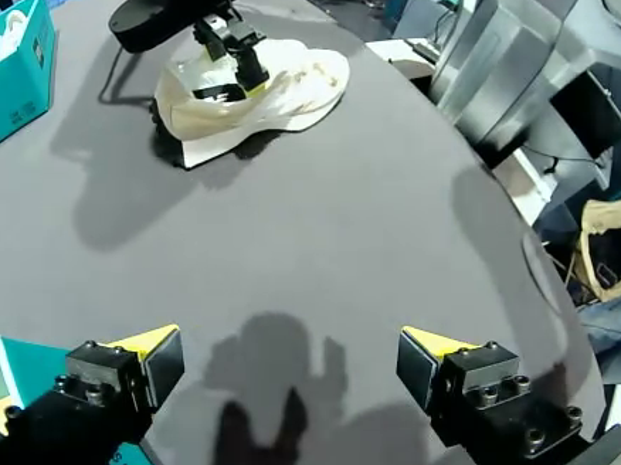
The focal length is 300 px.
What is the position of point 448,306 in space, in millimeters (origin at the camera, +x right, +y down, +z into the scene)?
(167, 90, 327)

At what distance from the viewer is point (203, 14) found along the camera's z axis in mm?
178

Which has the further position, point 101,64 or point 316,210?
point 101,64

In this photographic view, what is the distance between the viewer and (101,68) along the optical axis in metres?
0.38

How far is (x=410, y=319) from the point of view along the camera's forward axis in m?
0.31

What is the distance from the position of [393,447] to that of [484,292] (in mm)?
225

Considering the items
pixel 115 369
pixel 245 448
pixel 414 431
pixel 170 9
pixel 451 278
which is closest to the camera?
pixel 115 369

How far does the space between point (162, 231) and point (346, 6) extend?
2.73 metres

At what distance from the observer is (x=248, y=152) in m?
0.36

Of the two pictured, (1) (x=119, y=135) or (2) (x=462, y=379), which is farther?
(1) (x=119, y=135)

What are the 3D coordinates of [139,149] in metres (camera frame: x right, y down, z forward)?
(-0.221, -0.106, 0.333)

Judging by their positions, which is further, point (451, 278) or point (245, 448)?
point (451, 278)

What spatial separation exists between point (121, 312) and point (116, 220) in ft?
0.35

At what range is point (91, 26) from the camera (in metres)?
0.43

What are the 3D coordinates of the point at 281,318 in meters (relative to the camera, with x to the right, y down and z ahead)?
(-0.029, 0.085, 0.290)

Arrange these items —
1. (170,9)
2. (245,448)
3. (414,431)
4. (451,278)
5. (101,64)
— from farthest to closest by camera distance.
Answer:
(101,64) > (451,278) > (414,431) > (245,448) > (170,9)

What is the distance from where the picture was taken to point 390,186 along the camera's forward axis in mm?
381

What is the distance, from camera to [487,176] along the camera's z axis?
17.06 inches

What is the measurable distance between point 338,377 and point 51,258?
0.35 m

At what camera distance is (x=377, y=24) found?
2043mm

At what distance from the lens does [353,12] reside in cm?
206.0

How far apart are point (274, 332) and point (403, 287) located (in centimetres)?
15.2

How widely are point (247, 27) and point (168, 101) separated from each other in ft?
0.39
